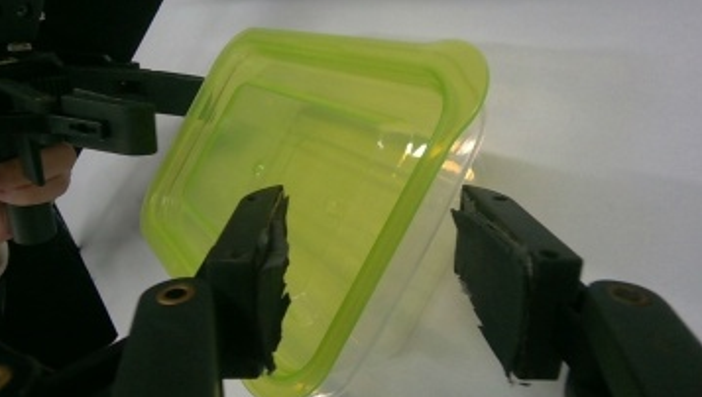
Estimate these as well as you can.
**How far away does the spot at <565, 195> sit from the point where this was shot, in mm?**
approximately 136 mm

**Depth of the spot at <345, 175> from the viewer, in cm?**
approximately 19.5 cm

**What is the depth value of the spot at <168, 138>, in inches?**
approximately 13.4 in

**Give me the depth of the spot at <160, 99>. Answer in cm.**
approximately 24.2 cm

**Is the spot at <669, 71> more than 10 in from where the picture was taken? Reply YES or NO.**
NO

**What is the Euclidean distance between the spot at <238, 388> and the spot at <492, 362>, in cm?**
approximately 11.9 cm

